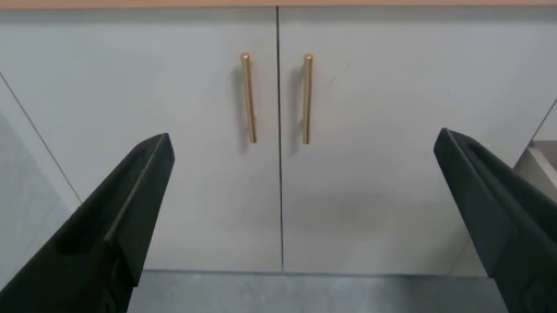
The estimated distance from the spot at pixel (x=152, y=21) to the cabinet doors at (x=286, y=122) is 226 millimeters.
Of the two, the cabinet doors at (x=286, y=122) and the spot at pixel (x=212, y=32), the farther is the cabinet doors at (x=286, y=122).
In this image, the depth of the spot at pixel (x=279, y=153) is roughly 579 millimeters.
